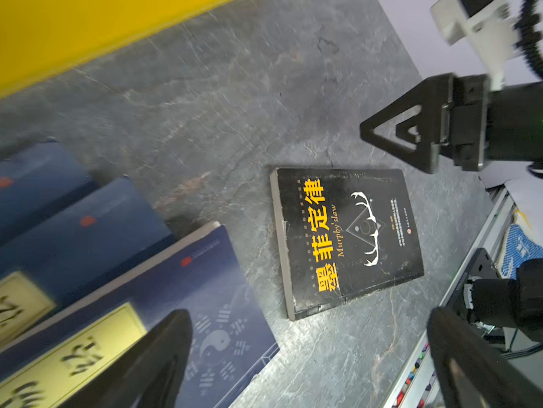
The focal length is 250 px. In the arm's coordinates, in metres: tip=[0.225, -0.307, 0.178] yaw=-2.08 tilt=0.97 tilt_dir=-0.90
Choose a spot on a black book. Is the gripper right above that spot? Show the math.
Black book: at (348, 239)
Going straight down, the gripper lands at: (219, 311)
Offset right in the image ≈ 0.145 m
Offset up in the image ≈ 0.069 m
Image right, in the arm's axes = (cos(yaw), sin(yaw)) = (cos(-2.08), sin(-2.08)) = (-0.487, -0.873)
Image up, in the arm's axes = (-sin(yaw), cos(yaw)) = (0.873, -0.487)
Move = offset right × image right + offset up × image up = 0.145 × (-0.487, -0.873) + 0.069 × (0.873, -0.487) = (-0.010, -0.160) m
Goal = tip + move = (0.225, -0.307) + (-0.010, -0.160) = (0.215, -0.467) m
Distance to move = √((-0.010)² + (-0.160)²) = 0.160 m
Lined up (within 0.02 m)? 0.160 ≥ 0.02, so no
